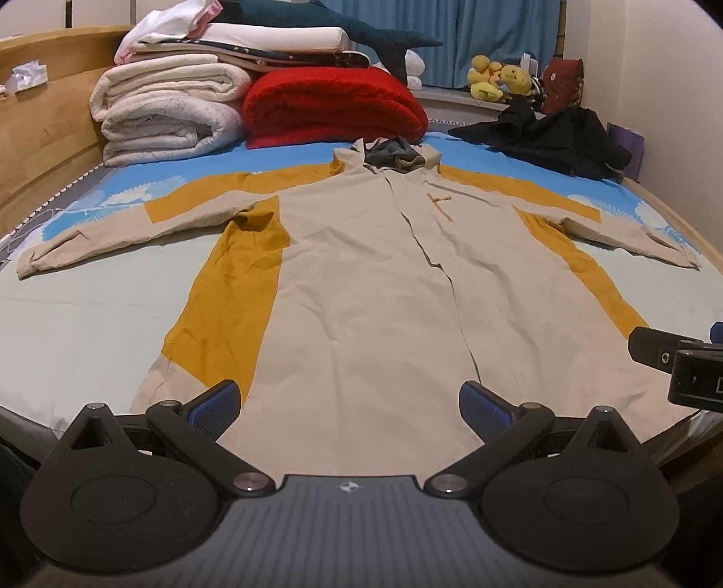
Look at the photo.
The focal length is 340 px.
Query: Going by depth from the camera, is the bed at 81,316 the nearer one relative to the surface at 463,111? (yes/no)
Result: Yes
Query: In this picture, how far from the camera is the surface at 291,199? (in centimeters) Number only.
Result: 56.9
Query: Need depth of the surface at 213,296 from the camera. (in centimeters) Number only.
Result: 37.0
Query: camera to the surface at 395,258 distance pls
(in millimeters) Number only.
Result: 449
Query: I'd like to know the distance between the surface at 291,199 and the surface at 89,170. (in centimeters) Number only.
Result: 101.6
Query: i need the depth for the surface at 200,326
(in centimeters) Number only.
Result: 33.4
